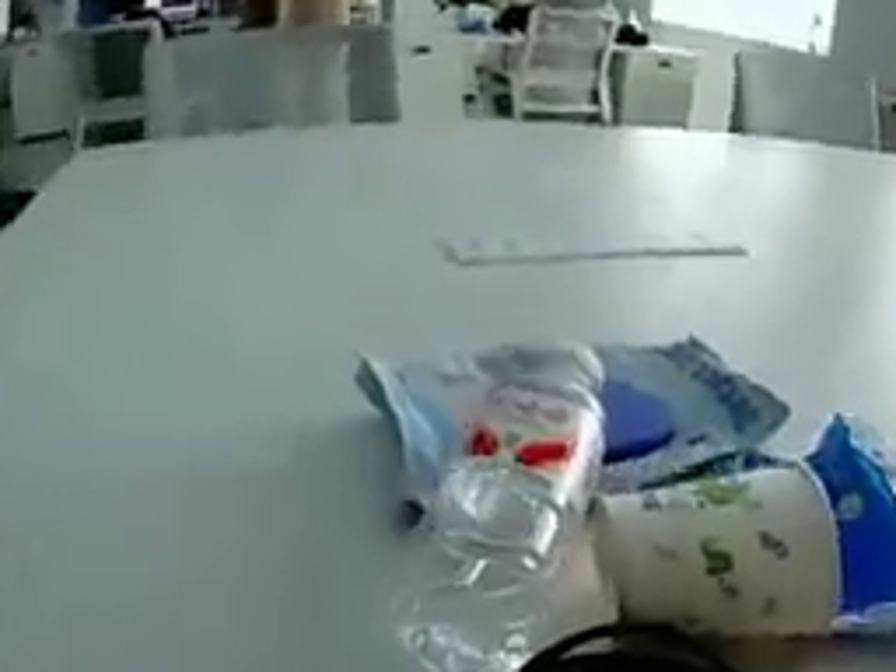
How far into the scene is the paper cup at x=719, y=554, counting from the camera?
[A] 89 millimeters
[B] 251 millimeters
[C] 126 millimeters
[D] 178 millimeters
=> B
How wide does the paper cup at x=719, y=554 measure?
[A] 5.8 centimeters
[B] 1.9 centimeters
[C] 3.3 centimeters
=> A
